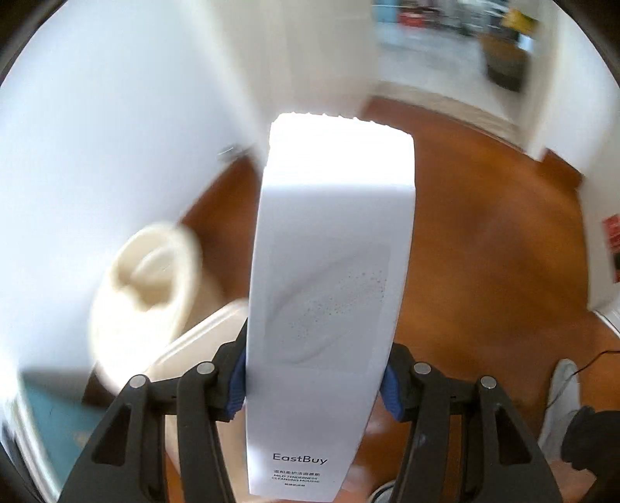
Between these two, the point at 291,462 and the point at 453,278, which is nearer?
the point at 291,462

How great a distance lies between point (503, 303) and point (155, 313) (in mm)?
738

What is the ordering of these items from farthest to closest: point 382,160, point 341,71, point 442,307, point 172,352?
point 341,71, point 442,307, point 172,352, point 382,160

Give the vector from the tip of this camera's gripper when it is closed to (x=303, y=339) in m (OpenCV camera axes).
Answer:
(-0.002, -0.008, -0.049)

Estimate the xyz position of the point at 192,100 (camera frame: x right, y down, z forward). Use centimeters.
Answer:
(-29.7, -41.3, 44.9)

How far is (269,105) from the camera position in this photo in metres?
0.380

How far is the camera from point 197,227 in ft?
2.184

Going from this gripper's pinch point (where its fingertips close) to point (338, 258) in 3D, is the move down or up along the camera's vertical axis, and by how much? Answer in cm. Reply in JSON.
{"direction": "up", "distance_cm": 3.6}

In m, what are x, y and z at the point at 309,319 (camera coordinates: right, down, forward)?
(0.000, 0.019, 0.081)

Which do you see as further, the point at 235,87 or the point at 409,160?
the point at 235,87

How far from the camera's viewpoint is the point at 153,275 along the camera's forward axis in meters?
0.529

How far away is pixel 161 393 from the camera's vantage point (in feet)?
0.211

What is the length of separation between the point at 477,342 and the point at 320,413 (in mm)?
494

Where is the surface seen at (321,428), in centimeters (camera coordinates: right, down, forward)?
(0.6, 7.4, 8.8)

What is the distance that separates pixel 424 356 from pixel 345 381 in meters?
0.429

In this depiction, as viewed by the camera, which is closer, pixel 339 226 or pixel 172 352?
pixel 339 226

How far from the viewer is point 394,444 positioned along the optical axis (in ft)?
1.159

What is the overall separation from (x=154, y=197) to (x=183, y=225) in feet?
0.438

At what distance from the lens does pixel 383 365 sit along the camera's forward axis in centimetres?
8.4

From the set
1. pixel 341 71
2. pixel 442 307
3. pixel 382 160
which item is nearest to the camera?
pixel 382 160

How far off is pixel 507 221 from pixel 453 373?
450 mm

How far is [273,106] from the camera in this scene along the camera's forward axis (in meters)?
0.390

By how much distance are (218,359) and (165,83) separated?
61.2cm

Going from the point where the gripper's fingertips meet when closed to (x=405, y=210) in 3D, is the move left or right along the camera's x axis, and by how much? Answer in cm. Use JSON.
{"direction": "right", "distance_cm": 3.4}

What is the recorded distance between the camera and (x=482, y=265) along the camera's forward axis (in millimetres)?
471

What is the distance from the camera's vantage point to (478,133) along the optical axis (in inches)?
25.98

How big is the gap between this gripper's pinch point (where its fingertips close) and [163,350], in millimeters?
268
